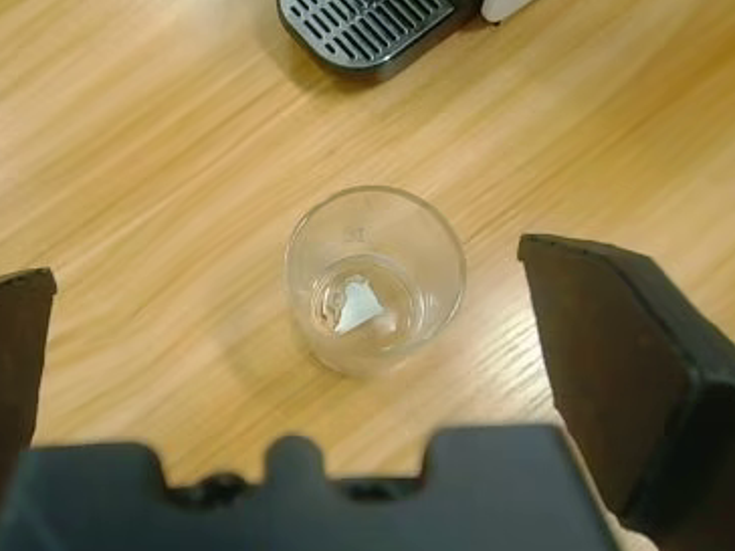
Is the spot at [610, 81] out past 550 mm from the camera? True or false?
False.
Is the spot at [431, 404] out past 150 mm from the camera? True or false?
True.
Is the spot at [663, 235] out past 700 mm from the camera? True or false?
False.
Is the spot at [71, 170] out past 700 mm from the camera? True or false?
False.
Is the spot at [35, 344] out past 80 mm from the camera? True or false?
True.
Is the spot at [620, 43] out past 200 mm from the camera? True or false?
True.
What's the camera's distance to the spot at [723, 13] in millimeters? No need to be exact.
About 383 mm from the camera.
